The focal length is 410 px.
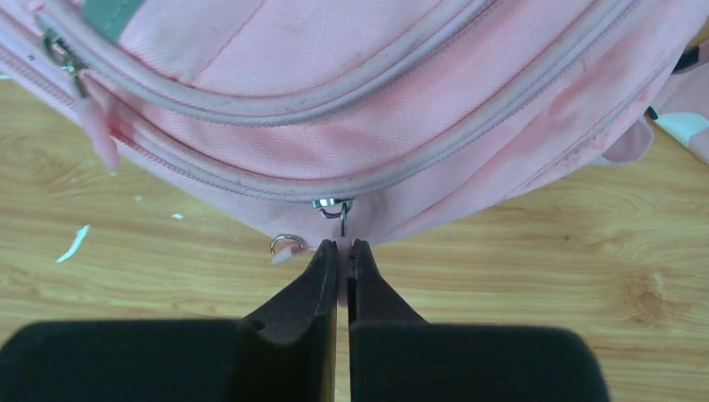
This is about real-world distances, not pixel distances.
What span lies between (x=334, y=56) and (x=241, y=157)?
41 millimetres

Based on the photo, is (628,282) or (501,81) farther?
(628,282)

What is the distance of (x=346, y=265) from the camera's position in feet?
0.393

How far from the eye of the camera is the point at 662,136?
0.818ft

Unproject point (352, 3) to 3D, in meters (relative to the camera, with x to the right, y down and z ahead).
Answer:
(0.000, -0.048, 0.098)

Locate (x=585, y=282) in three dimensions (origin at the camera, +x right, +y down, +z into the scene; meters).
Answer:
(0.158, 0.055, 0.272)

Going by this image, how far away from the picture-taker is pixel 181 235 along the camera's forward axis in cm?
26.4

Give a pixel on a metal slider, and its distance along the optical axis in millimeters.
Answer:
(333,206), 134 millimeters

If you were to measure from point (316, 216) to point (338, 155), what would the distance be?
0.031 m

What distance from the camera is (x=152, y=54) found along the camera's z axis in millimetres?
99

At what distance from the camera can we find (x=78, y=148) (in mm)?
250

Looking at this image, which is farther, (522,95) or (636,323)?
(636,323)

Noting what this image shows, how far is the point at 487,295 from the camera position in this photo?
274 mm

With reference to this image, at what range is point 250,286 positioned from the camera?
272 mm

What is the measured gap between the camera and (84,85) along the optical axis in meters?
0.111

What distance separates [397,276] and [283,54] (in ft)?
0.643

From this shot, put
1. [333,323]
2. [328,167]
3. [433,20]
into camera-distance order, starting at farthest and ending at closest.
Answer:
1. [328,167]
2. [433,20]
3. [333,323]

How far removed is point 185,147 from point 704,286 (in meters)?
0.338
